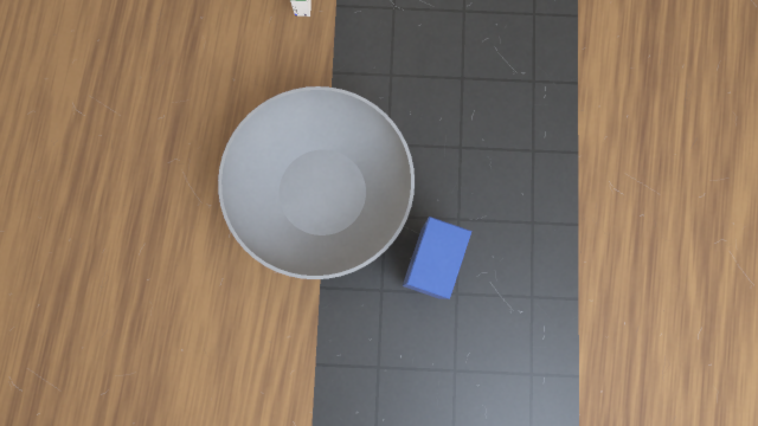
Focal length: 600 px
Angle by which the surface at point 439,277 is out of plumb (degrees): 90
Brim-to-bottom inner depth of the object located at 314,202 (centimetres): 5
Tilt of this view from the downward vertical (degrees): 8
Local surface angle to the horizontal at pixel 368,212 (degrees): 40
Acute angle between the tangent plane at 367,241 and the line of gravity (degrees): 39
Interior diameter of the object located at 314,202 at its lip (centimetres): 14
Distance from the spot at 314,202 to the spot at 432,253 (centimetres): 12
